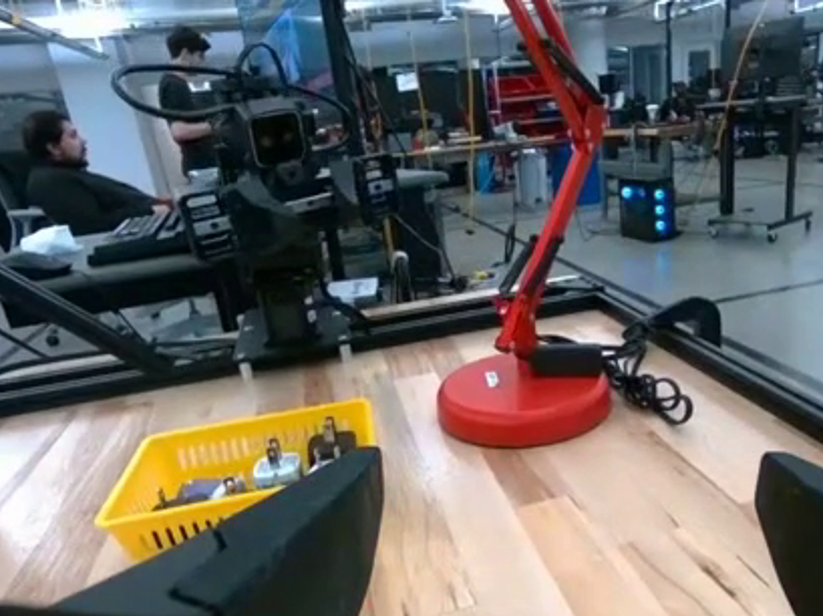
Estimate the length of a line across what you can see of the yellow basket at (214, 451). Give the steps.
Physical span ≈ 17.3 cm
Edge pixels: (95, 523), (354, 398)
Span in pixels = sqrt((354 - 95)^2 + (523 - 398)^2) = 288 px
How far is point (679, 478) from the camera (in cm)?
44.6
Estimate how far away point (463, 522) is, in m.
0.42
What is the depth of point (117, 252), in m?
1.12
